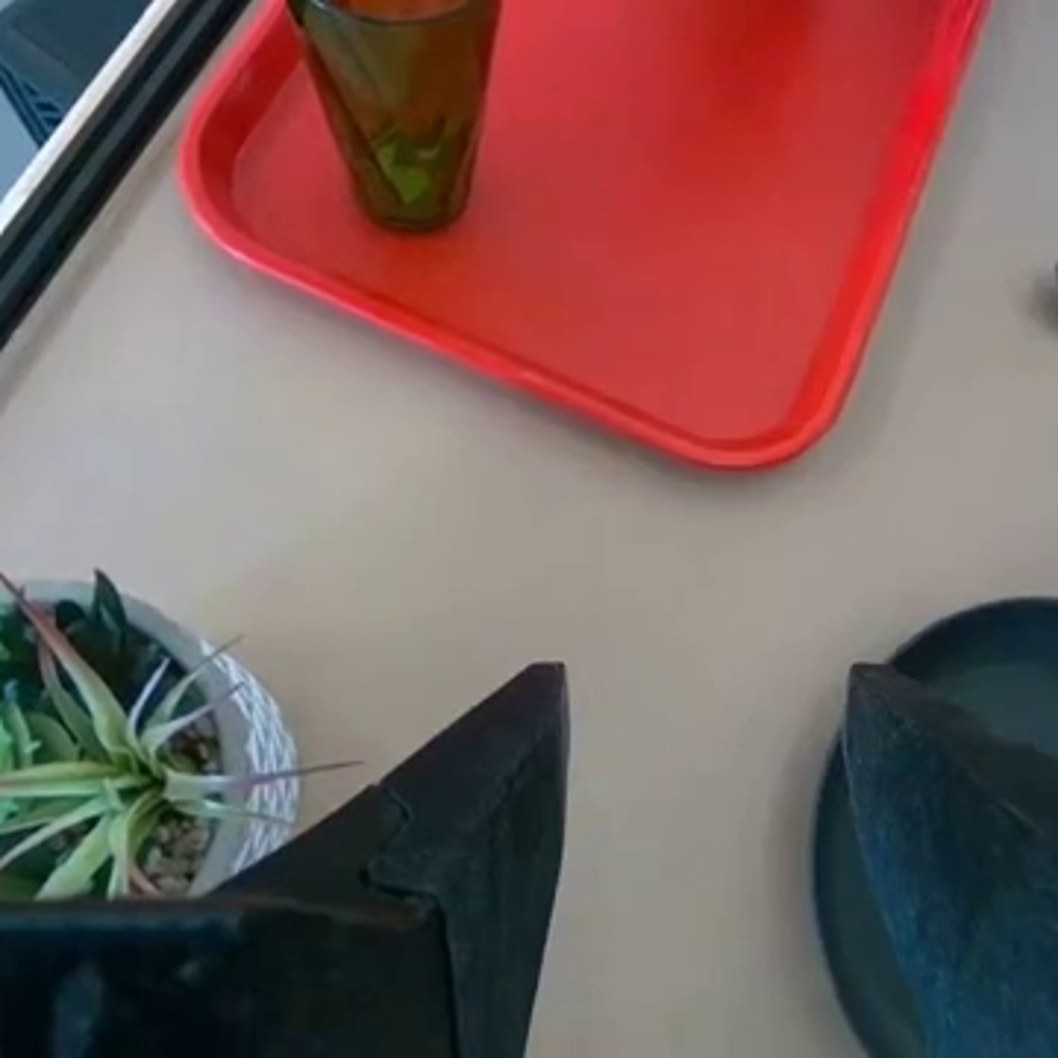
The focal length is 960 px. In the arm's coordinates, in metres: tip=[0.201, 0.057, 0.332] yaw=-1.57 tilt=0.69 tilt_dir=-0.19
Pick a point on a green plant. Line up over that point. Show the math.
Green plant: pixel (107, 780)
Going straight down, the gripper lands at: (531, 827)
Gap right in the picture ≈ -0.126 m
Gap up in the picture ≈ 0.005 m
Picture right, in the arm's axes = (cos(yaw), sin(yaw)) = (cos(-1.57), sin(-1.57)) = (0.001, -1.000)
Picture up, in the arm's axes = (-sin(yaw), cos(yaw)) = (1.000, 0.001)
Move = gap right × picture right + gap up × picture up = -0.126 × (0.001, -1.000) + 0.005 × (1.000, 0.001) = (0.005, 0.126) m
New position = tip + move = (0.201, 0.057) + (0.005, 0.126) = (0.206, 0.183) m
Distance to move = √(0.005² + 0.126²) = 0.126 m
Lined up before moving (within 0.02 m)? 0.126 ≥ 0.02, so no
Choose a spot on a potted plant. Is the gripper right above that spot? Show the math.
Potted plant: pixel (4, 745)
Going straight down, the gripper lands at: (531, 827)
Gap right in the picture ≈ -0.154 m
Gap up in the picture ≈ 0.014 m
Picture right, in the arm's axes = (cos(yaw), sin(yaw)) = (cos(-1.57), sin(-1.57)) = (0.001, -1.000)
Picture up, in the arm's axes = (-sin(yaw), cos(yaw)) = (1.000, 0.001)
Move = gap right × picture right + gap up × picture up = -0.154 × (0.001, -1.000) + 0.014 × (1.000, 0.001) = (0.014, 0.154) m
New position = tip + move = (0.201, 0.057) + (0.014, 0.154) = (0.215, 0.211) m
Distance to move = √(0.014² + 0.154²) = 0.155 m
Lined up (within 0.02 m)? 0.155 ≥ 0.02, so no
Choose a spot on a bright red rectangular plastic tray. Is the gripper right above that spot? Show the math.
Bright red rectangular plastic tray: pixel (650, 280)
Going straight down, the gripper lands at: (531, 827)
Gap right in the picture ≈ 0.053 m
Gap up in the picture ≈ 0.278 m
Picture right, in the arm's axes = (cos(yaw), sin(yaw)) = (cos(-1.57), sin(-1.57)) = (0.001, -1.000)
Picture up, in the arm's axes = (-sin(yaw), cos(yaw)) = (1.000, 0.001)
Move = gap right × picture right + gap up × picture up = 0.053 × (0.001, -1.000) + 0.278 × (1.000, 0.001) = (0.278, -0.053) m
New position = tip + move = (0.201, 0.057) + (0.278, -0.053) = (0.479, 0.004) m
Distance to move = √(0.278² + (-0.053)²) = 0.283 m
Lined up (within 0.02 m)? 0.283 ≥ 0.02, so no
